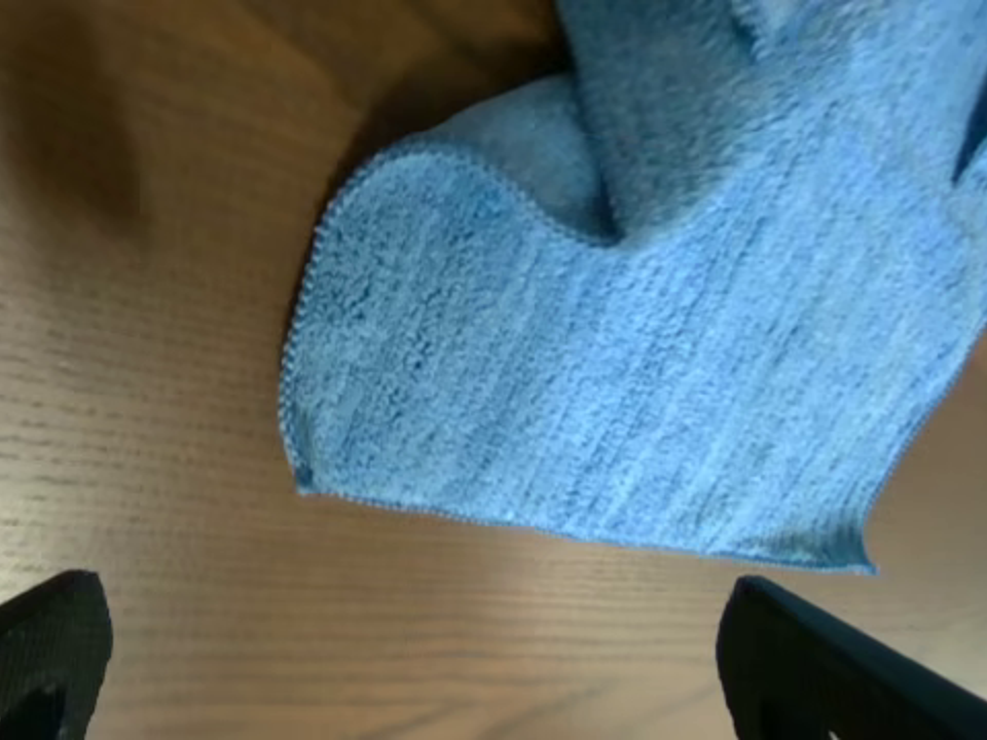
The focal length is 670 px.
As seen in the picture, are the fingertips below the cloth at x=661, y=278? Yes.
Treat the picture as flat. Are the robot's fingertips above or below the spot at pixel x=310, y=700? Above.
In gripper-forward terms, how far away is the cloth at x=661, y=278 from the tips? Approximately 4.8in.
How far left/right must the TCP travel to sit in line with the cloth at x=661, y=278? 3.0in to the right.
